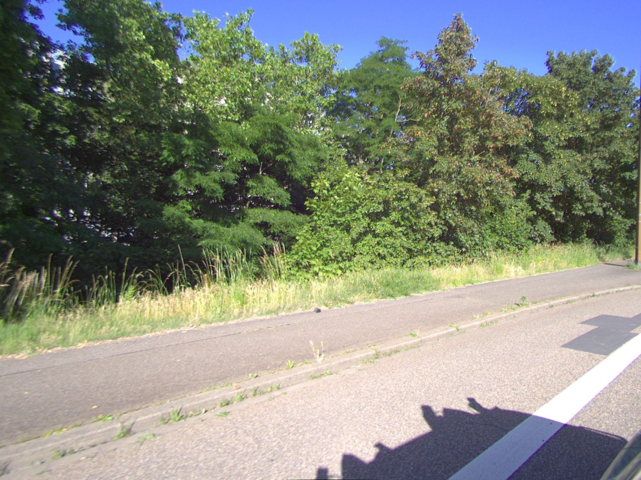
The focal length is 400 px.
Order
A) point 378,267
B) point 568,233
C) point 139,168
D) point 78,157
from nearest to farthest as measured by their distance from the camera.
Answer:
point 378,267, point 139,168, point 78,157, point 568,233

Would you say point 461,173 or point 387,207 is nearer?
point 387,207

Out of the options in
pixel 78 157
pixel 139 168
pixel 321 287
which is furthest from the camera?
pixel 78 157

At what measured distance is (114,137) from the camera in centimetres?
1669

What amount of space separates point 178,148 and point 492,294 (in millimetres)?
12865

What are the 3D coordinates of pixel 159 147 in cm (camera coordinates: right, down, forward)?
(-746, -414, 1867)

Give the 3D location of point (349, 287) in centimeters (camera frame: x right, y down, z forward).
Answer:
(68, 106, 931)

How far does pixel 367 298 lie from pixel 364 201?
457 cm

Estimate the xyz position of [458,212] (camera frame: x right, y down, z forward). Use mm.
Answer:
(5085, -963, 14435)

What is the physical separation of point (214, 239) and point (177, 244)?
1869mm

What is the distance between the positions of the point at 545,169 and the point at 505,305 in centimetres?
1670

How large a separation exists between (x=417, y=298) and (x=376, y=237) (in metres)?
3.62

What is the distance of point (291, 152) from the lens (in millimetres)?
19151

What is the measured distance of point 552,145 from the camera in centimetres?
2276

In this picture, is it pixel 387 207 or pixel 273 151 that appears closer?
pixel 387 207

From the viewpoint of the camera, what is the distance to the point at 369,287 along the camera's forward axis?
9384mm

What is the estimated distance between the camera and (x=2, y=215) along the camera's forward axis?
1377 centimetres

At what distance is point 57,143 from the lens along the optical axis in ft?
50.8

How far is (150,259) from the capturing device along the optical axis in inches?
603

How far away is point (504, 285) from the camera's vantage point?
11503mm

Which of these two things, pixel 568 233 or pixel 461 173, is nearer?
pixel 461 173

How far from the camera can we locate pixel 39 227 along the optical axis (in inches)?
500

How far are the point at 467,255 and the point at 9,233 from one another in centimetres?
1542
